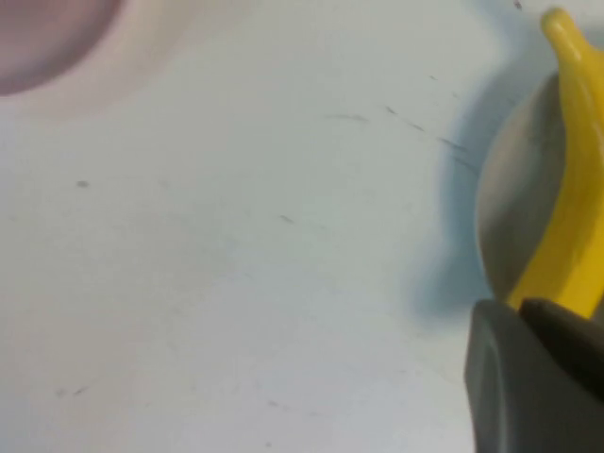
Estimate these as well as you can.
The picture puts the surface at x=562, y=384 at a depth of 8 cm.
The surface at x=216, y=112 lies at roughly 33 cm from the camera.
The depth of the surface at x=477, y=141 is 33 cm.
